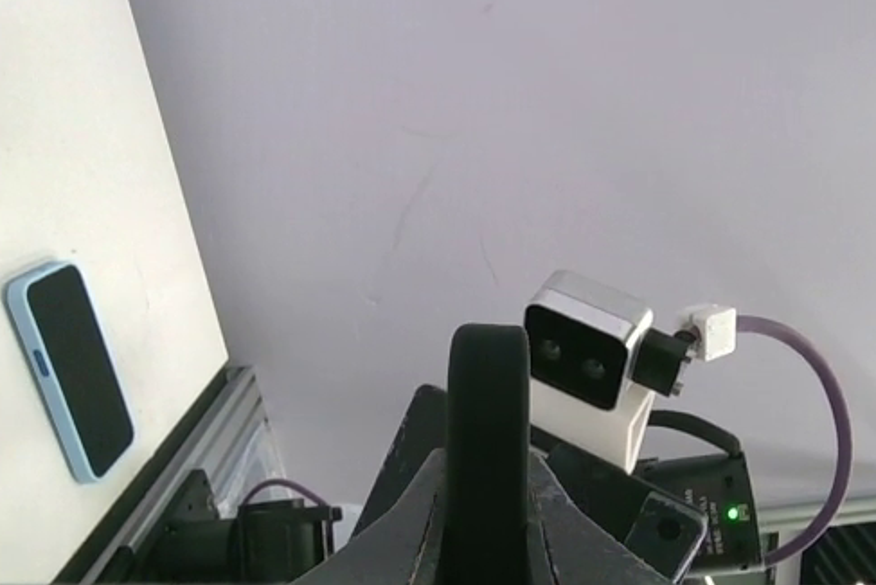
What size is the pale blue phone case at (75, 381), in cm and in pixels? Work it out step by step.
Physical span ≈ 15.0 cm
Edges: (36, 268), (107, 472)
Apparent span = √((107 - 36)² + (472 - 268)²) = 216 px
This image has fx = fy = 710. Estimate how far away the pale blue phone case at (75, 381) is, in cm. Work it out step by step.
Distance from the camera = focal length · physical span / apparent span = 710 · 15.0 / 216 = 49.3 cm
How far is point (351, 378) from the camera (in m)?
0.872
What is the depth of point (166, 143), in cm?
69.2
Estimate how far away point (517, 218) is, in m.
0.788
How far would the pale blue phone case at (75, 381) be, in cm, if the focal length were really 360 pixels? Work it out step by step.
Distance from the camera = focal length · physical span / apparent span = 360 · 15.0 / 216 = 25.0 cm
